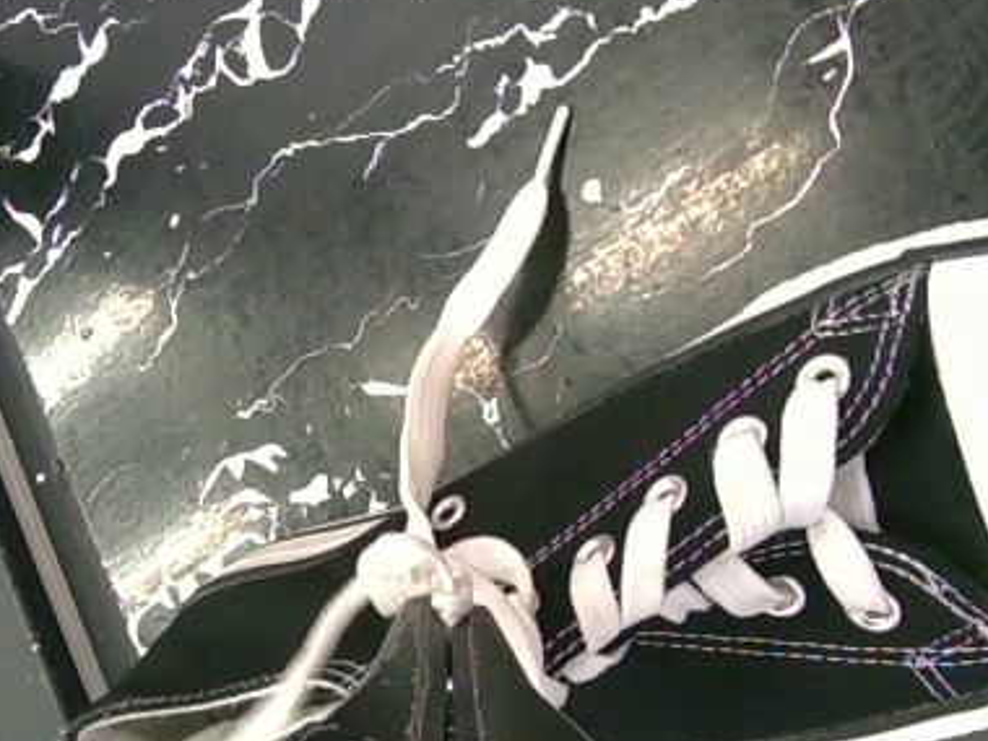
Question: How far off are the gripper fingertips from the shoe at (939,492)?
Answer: 8.5 centimetres.

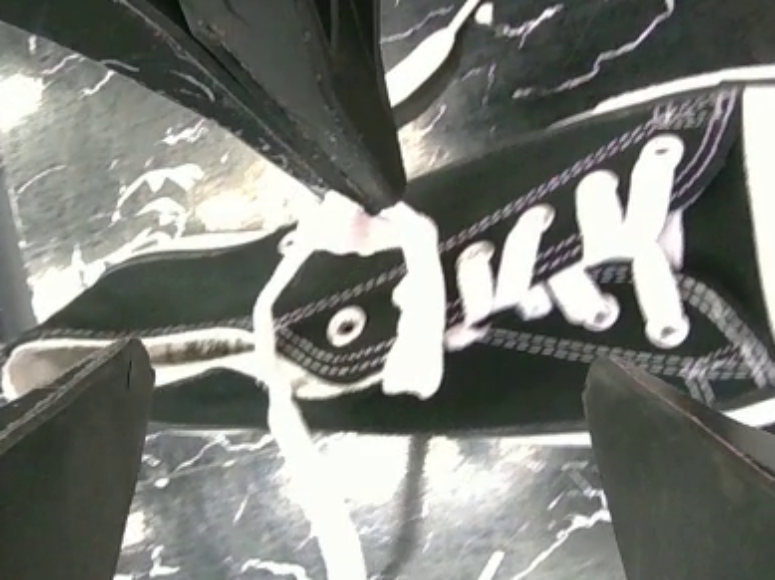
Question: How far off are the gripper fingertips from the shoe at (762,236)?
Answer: 9.9 centimetres.

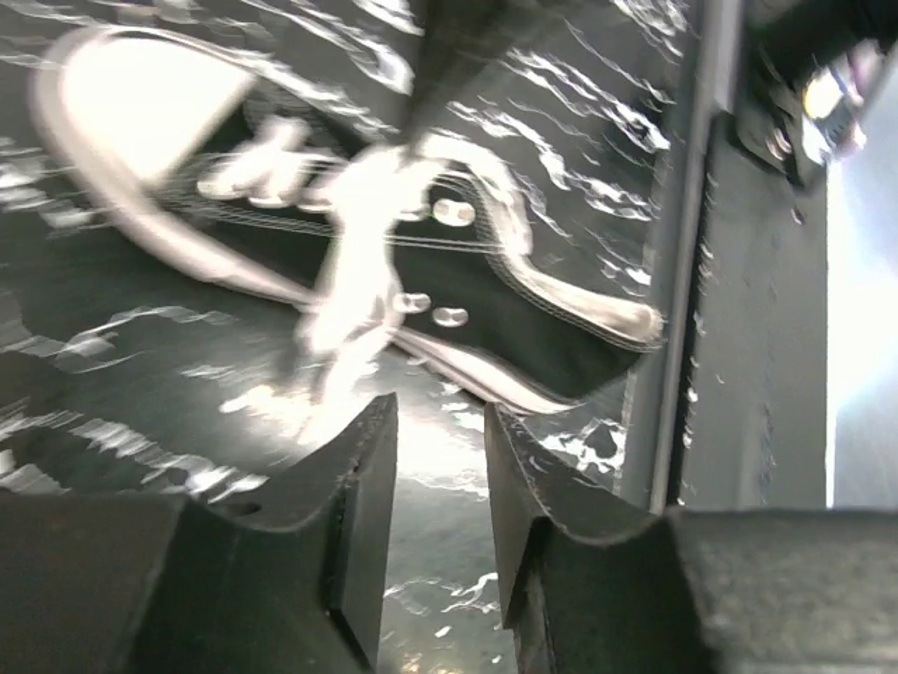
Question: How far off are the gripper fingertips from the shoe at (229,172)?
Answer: 12.2 centimetres.

